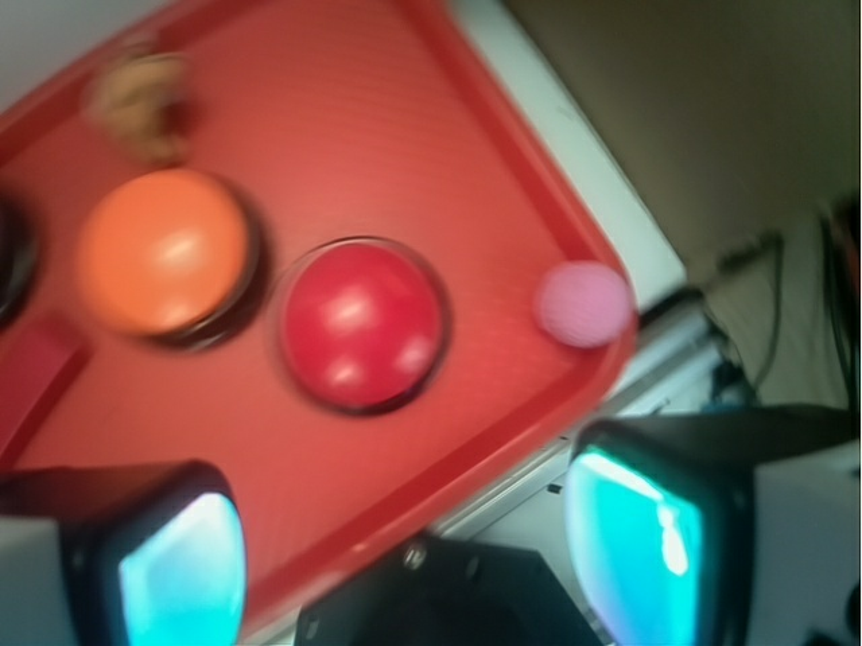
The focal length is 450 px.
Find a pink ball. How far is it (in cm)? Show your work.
Location: (585, 306)
Endpoints: (540, 286), (627, 321)
Apparent span = √((627 - 540)² + (321 - 286)²) = 94 px
Real span ≈ 4.5 cm
Distance from the camera = focal length · real span / apparent span = 450 · 4.5 / 94 = 21.5 cm
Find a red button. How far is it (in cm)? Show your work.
Location: (364, 310)
Endpoints: (362, 238), (362, 411)
Apparent span = 411 - 238 = 173 px
Real span ≈ 8.0 cm
Distance from the camera = focal length · real span / apparent span = 450 · 8.0 / 173 = 20.8 cm
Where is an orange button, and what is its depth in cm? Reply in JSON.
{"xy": [163, 255], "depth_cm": 20.1}
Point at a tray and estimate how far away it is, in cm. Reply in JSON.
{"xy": [354, 115], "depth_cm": 24.4}
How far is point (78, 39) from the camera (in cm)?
23.5
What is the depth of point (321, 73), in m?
0.246
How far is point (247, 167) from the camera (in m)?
0.238
